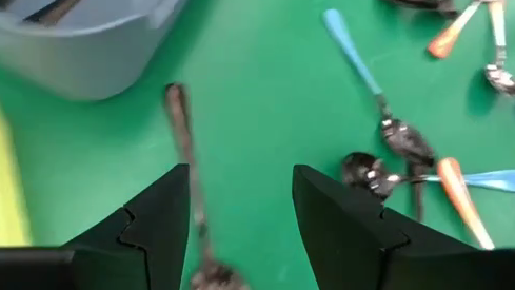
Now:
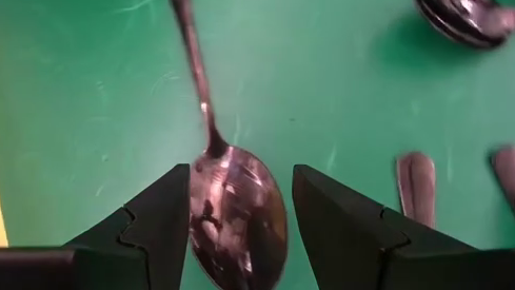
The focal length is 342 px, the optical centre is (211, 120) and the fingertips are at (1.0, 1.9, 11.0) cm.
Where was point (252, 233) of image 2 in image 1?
out of view
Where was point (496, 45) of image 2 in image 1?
[385, 198]
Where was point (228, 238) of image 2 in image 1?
out of view
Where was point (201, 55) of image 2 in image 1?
[201, 190]
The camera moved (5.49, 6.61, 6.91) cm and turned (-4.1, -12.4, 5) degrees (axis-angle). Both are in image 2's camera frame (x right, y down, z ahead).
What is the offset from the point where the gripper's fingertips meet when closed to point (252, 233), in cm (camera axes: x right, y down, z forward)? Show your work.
Same point in image 1: out of view, so can't triangulate
Depth ~ 13.8 cm
Right of the camera = (x - centre x) * depth / focal length = (252 - 211) * 13.8 / 342 = 1.7 cm
Down from the camera = (y - centre y) * depth / focal length = (233 - 120) * 13.8 / 342 = 4.6 cm
From the fingertips = (right, down, depth) - fingertips = (1.7, 4.6, 13.8) - (1.0, 1.9, 11.0) = (0.7, 2.7, 2.8) cm
If I closed now, would that point be between the fingertips? no
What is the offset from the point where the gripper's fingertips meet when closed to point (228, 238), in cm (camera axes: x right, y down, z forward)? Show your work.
Same point in image 1: out of view, so can't triangulate
Depth ~ 13.9 cm
Right of the camera = (x - centre x) * depth / focal length = (228 - 211) * 13.9 / 342 = 0.7 cm
Down from the camera = (y - centre y) * depth / focal length = (238 - 120) * 13.9 / 342 = 4.8 cm
From the fingertips = (right, down, depth) - fingertips = (0.7, 4.8, 13.9) - (1.0, 1.9, 11.0) = (-0.3, 2.9, 2.9) cm
If I closed now, would that point be between the fingertips? no
